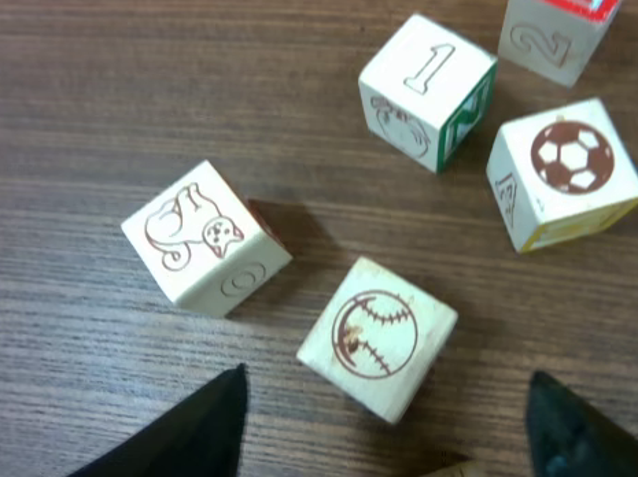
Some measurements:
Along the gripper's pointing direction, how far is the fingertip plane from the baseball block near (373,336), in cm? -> 1.7 centimetres
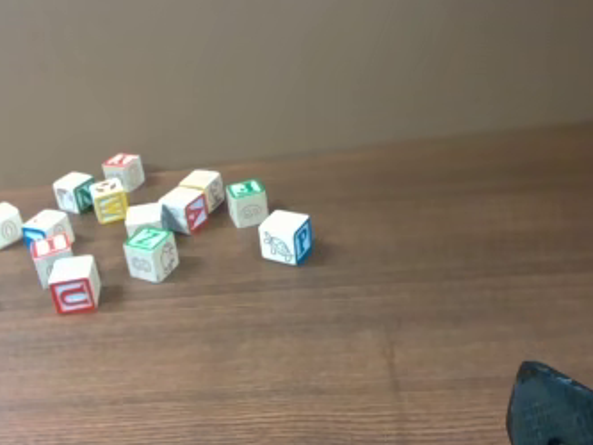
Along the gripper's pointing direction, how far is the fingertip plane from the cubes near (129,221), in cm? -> 35.9 centimetres
